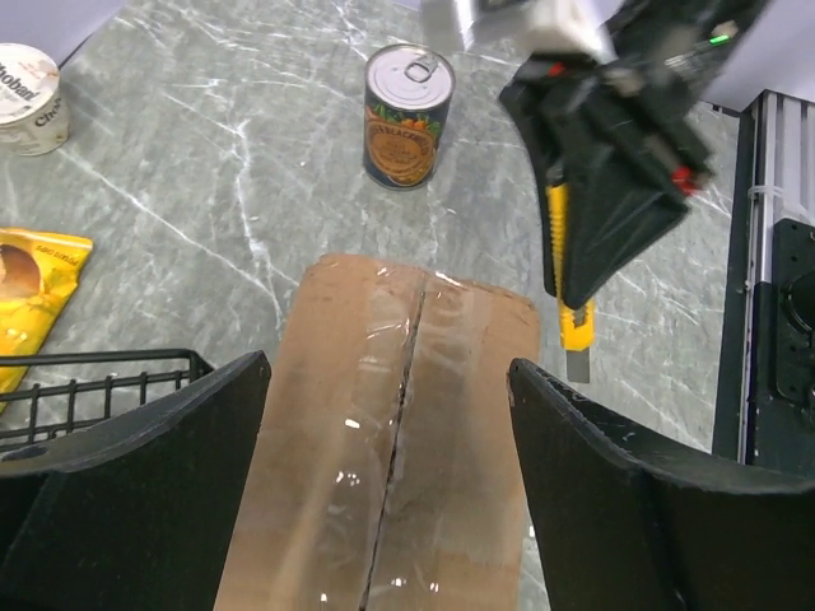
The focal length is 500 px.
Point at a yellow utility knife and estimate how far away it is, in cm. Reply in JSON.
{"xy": [576, 321], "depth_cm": 29.7}
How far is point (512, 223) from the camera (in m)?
0.487
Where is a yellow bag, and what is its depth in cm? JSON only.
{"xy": [41, 264], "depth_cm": 39.6}
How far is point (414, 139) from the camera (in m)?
0.421
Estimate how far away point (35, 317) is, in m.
0.385
